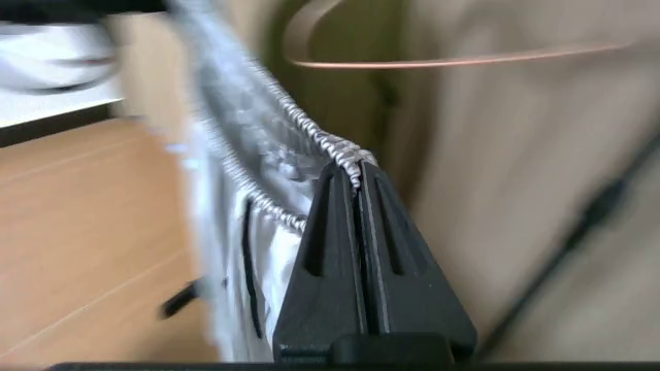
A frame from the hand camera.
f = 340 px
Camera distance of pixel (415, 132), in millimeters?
728 mm, roughly.
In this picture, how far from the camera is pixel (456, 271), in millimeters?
Depth: 844 mm.
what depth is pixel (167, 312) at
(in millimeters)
1017 mm from the camera.
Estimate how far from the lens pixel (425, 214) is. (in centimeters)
Maybe 82.7 cm.
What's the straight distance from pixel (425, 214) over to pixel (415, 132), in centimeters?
My estimate is 21.8 cm.
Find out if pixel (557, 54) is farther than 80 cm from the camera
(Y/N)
N
